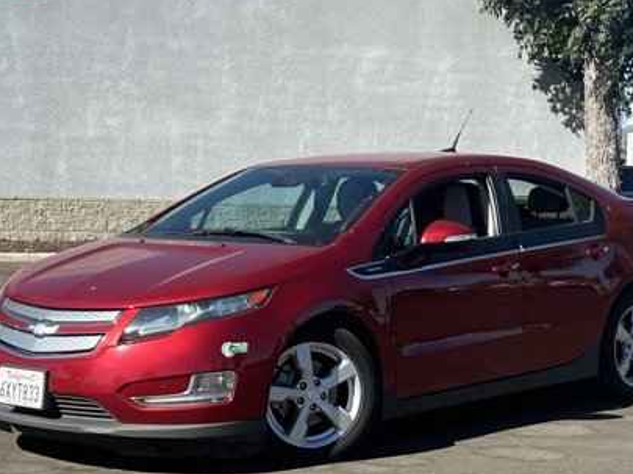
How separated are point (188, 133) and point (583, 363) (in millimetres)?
15233

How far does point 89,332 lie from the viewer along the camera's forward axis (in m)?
6.08

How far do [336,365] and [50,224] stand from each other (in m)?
15.6

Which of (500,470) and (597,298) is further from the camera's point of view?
(597,298)

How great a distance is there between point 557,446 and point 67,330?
2654 mm

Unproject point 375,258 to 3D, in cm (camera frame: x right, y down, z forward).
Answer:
(30, 11, 676)

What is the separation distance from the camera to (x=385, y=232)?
689cm

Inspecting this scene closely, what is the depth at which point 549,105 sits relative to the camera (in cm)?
2412

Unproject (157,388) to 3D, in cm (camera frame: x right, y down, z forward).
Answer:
(-71, 67, 598)

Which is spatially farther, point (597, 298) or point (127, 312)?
point (597, 298)

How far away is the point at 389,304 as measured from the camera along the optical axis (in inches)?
264

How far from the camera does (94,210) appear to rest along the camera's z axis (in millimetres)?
21580

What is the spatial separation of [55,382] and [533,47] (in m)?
18.2

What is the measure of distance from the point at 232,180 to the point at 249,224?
0.86 meters

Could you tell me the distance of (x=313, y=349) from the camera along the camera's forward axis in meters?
6.44

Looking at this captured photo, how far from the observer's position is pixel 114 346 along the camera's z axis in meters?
6.00

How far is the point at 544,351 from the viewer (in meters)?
7.65

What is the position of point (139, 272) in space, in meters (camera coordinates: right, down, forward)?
(-0.83, 0.17, 6.35)

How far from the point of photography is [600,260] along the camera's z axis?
8.08m

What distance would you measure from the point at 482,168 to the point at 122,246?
6.86 feet

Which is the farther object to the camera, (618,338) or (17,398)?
(618,338)
